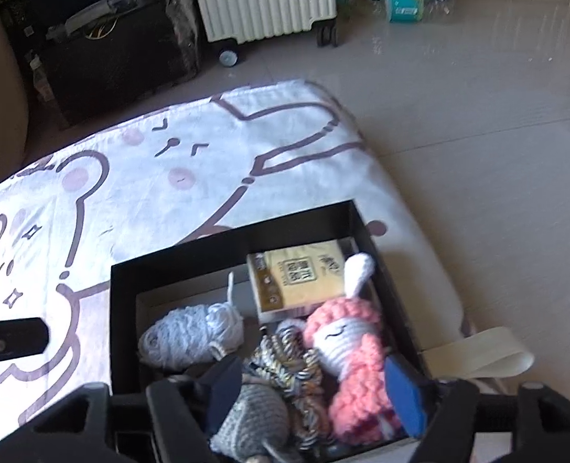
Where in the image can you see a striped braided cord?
(296, 374)

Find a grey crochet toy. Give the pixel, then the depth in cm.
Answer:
[256,419], 20.1 cm

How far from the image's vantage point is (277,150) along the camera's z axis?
1.464ft

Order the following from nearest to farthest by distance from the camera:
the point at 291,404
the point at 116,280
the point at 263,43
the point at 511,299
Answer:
the point at 291,404 < the point at 116,280 < the point at 511,299 < the point at 263,43

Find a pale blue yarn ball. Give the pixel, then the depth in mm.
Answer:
(191,335), 268 mm

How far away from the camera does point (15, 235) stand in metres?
0.441

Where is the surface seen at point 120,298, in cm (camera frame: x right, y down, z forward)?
(-12.8, 4.9, 28.1)

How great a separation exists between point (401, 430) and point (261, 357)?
0.350ft

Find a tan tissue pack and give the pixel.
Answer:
(301, 277)

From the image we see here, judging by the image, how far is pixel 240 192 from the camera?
0.412m

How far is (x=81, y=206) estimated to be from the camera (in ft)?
1.471

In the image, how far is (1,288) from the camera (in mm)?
387

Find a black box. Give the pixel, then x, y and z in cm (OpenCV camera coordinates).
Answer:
(233,246), at (-4.0, 1.1, 30.2)

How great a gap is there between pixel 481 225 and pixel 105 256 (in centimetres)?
52.3

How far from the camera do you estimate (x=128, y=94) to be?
2.937ft

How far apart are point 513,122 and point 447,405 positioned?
2.676 feet

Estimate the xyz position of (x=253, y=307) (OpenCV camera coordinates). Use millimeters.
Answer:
(-26, 62, 317)

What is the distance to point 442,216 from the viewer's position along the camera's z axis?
1.881ft

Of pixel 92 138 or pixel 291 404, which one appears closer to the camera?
pixel 291 404

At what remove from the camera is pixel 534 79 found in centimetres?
80.8

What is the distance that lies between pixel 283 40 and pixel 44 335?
41.54 inches

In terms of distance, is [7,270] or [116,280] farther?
[7,270]
